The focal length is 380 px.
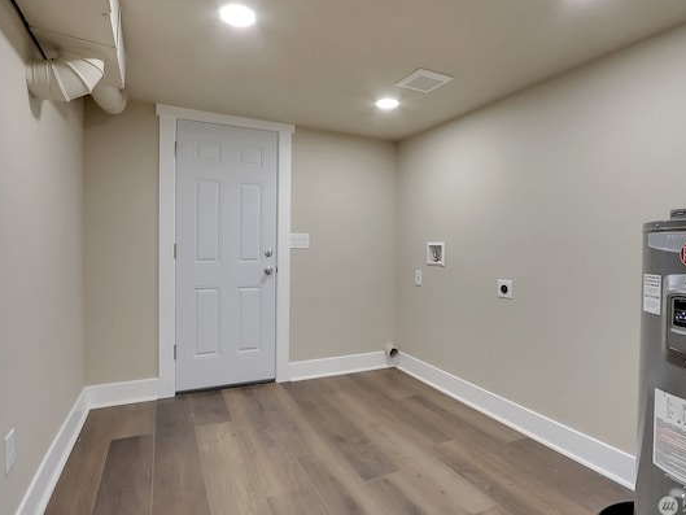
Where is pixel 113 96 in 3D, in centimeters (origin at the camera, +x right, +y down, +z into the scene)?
(-140, -98, 231)

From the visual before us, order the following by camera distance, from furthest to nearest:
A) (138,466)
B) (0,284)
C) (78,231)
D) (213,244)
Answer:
(213,244) → (78,231) → (138,466) → (0,284)

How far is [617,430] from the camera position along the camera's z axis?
1948 millimetres

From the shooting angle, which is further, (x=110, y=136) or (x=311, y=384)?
(x=311, y=384)

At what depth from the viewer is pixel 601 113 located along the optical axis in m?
2.02

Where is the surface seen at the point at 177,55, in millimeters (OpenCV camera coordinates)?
(-889, -1083, 2036)

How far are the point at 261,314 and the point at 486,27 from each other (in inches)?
97.6

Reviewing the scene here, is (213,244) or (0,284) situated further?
(213,244)

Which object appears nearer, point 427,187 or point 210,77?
point 210,77

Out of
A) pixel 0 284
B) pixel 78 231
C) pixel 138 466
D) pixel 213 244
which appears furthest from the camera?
pixel 213 244

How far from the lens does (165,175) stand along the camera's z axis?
111 inches

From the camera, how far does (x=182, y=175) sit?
2.88 metres

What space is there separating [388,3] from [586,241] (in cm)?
157

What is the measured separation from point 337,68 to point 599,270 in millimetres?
1797

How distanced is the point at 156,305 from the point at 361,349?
1.80 meters

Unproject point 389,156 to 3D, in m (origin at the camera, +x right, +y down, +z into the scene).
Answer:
(0.45, -0.98, 3.71)

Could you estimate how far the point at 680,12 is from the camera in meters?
1.63

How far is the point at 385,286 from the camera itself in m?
3.72

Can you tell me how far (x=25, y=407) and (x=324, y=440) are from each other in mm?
1473

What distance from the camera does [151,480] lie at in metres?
1.89

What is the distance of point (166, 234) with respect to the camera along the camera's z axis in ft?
9.32

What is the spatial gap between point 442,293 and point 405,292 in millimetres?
537

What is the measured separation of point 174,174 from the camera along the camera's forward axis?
2.85m
